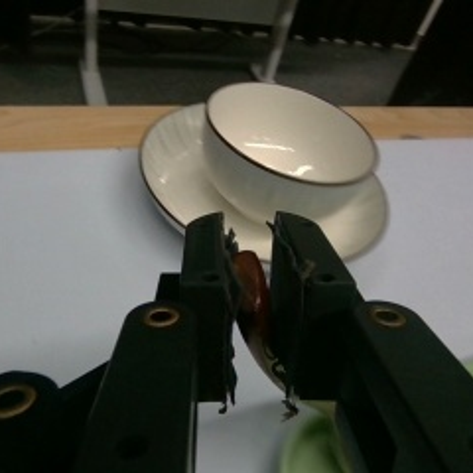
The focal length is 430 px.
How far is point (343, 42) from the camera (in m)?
2.354
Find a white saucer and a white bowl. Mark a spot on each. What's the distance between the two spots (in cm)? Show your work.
White saucer: at (184, 192), depth ≈ 30.9 cm
White bowl: at (290, 150), depth ≈ 31.9 cm
Offset in the image plane ≈ 8.5 cm
Depth offset = 31.9 - 30.9 = 1.0 cm
Total distance = √(offset in the image plane² + depth offset²) = √(8.5² + 1.0²) = 8.6 cm
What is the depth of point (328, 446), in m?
0.204
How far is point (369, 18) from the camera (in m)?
2.279
